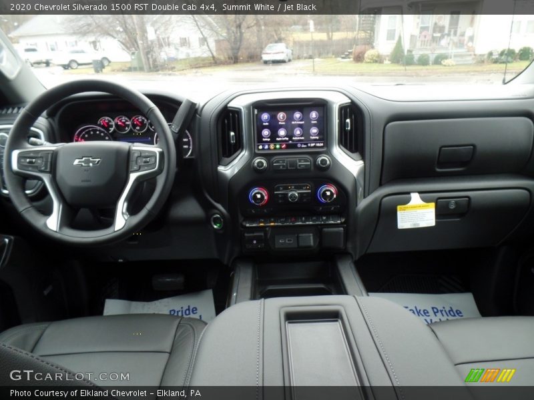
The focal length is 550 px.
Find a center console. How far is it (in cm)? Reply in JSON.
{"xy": [292, 175], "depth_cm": 149.7}
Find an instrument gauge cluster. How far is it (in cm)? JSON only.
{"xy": [117, 124], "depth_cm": 156.9}
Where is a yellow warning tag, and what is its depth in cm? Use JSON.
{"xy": [416, 214], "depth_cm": 158.7}
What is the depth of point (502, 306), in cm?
175.0
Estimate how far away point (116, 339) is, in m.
1.26
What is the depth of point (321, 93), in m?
1.47
